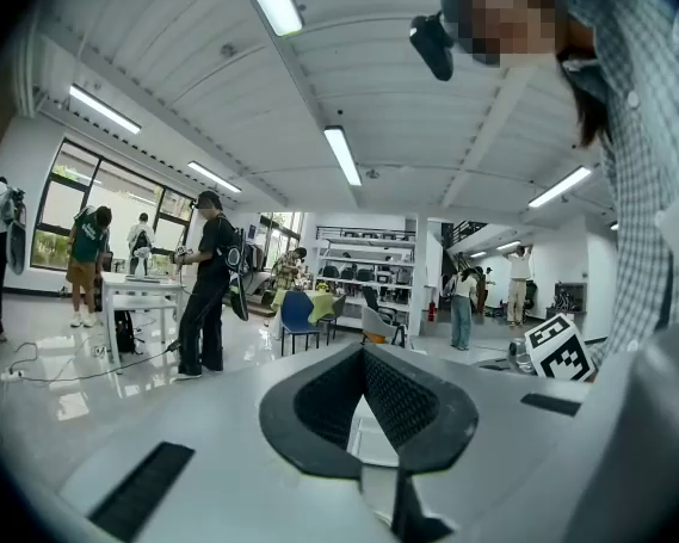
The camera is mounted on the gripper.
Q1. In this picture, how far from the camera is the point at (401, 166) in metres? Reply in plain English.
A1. Depth: 2.3 m.

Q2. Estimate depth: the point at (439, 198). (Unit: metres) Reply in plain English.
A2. Roughly 3.2 m.

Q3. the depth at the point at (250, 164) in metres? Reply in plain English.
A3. Estimated at 2.8 m.

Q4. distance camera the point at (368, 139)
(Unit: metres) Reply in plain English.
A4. 2.0 m.

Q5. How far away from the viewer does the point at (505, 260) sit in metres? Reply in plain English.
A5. 4.1 m.

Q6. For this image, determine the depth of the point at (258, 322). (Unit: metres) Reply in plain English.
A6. 3.3 m.

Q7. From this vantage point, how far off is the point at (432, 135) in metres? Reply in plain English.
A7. Depth: 1.7 m.

